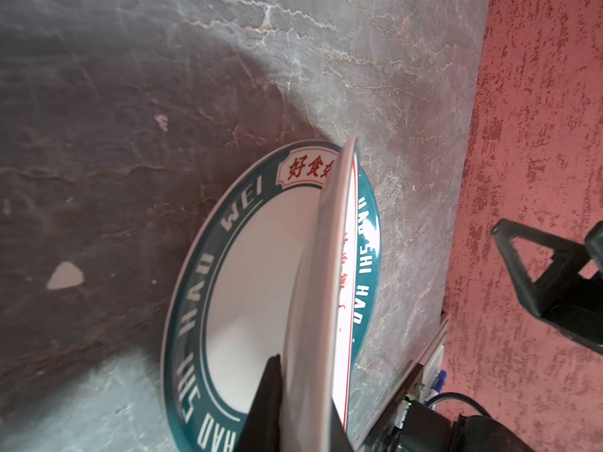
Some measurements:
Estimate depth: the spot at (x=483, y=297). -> about 0.577 meters
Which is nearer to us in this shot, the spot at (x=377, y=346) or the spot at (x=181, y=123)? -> the spot at (x=181, y=123)
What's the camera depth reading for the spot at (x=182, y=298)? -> about 0.090 meters
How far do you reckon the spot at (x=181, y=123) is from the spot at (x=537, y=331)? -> about 0.707 meters
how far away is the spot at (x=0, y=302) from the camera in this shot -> about 0.069 meters
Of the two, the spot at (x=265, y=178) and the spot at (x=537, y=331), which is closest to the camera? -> the spot at (x=265, y=178)
